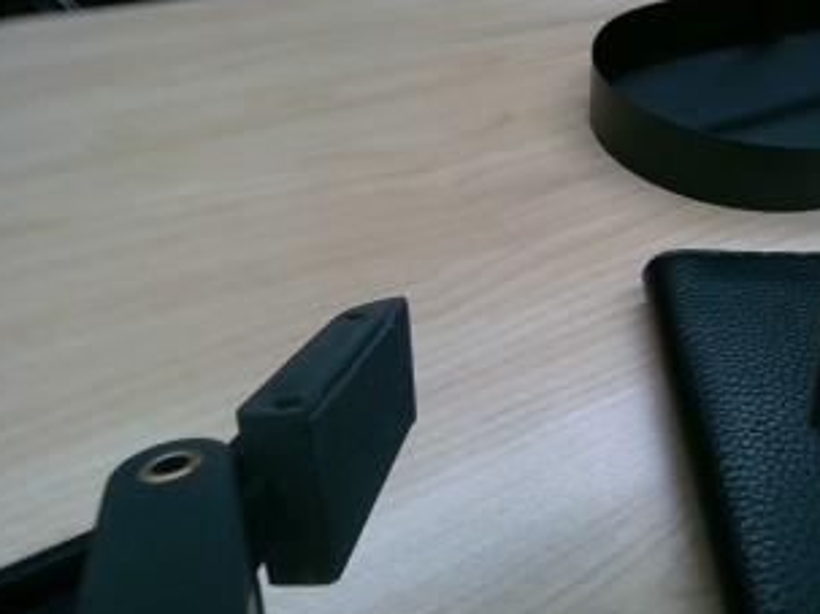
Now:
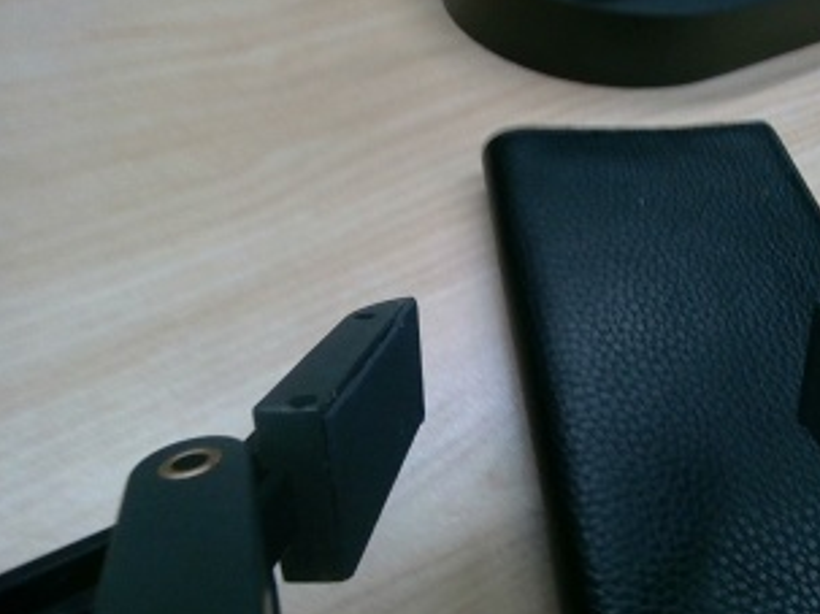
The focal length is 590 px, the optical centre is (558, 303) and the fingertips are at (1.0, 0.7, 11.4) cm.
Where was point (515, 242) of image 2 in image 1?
[677, 350]
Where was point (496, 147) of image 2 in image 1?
[656, 266]
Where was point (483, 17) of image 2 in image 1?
[631, 147]
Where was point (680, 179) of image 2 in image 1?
out of view
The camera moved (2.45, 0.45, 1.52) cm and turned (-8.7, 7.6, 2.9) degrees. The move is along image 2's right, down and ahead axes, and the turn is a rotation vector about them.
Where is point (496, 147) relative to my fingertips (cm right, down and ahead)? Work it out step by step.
In image 1: (656, 266)
Lens distortion: small
Without the rotation = (656, 266) rotated by (8.7, -7.6, -2.9) degrees = (574, 172)
Shift in x = 574 - 496 = 78 px
Pixels from centre = 574 - 558 = 16 px
Depth = (focal length * move right - pixels from centre * move ahead) / shift = (590 * 2.45 - 16 * 1.52) / 78 = (1445.5 - 24.32) / 78 = 1421.18 / 78 = 18.2 cm
Right of the camera = (x - centre x) * depth / focal length = (496 - 558) * 18.2 / 590 = -1.9 cm
Down from the camera = (y - centre y) * depth / focal length = (147 - 303) * 18.2 / 590 = -4.8 cm
From the fingertips = (right, down, depth) - fingertips = (-1.9, -4.8, 18.2) - (1.0, 0.7, 11.4) = (-2.9, -5.5, 6.8) cm
Would the fingertips close on that exact spot? no
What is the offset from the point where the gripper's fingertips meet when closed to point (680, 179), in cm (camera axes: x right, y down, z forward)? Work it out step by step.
In image 1: out of view, so can't triangulate
Depth ~ 17.6 cm
Right of the camera = (x - centre x) * depth / focal length = (680 - 558) * 17.6 / 590 = 3.6 cm
Down from the camera = (y - centre y) * depth / focal length = (179 - 303) * 17.6 / 590 = -3.7 cm
From the fingertips = (right, down, depth) - fingertips = (3.6, -3.7, 17.6) - (1.0, 0.7, 11.4) = (2.6, -4.4, 6.2) cm
Would the fingertips close on that exact spot? no
